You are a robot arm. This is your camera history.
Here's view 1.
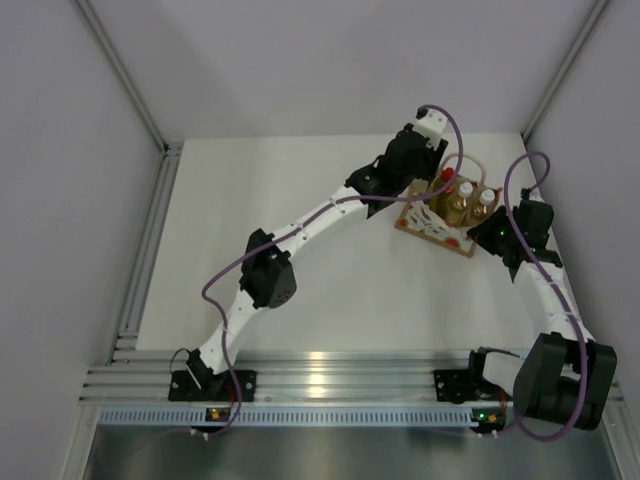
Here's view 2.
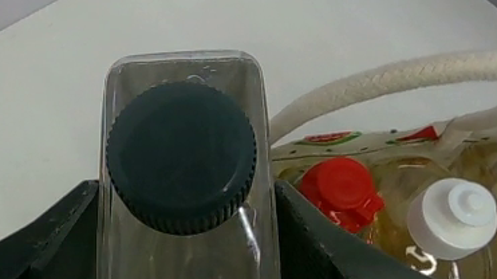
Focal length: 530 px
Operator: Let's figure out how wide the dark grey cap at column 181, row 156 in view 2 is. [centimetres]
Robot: 3.4 cm.
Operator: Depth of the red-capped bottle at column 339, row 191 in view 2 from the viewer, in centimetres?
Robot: 21.2 cm.
